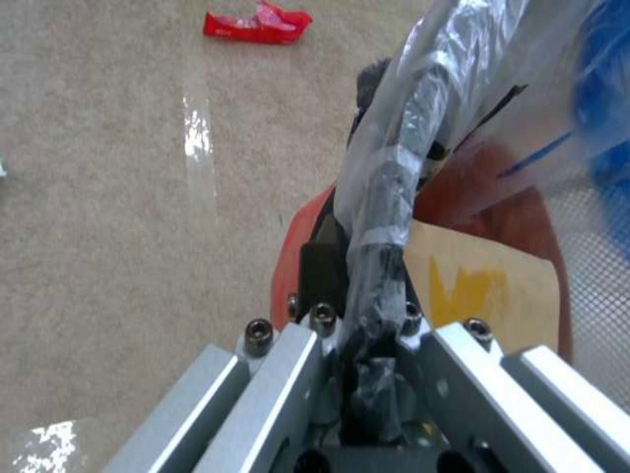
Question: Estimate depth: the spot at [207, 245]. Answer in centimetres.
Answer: around 46.1 centimeters

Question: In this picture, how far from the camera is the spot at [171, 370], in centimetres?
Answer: around 39.0 centimeters

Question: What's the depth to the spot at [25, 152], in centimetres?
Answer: around 40.7 centimeters

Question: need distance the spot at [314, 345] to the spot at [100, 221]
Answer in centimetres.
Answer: around 43.2 centimeters

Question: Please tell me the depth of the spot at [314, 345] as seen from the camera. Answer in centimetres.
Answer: around 8.6 centimeters

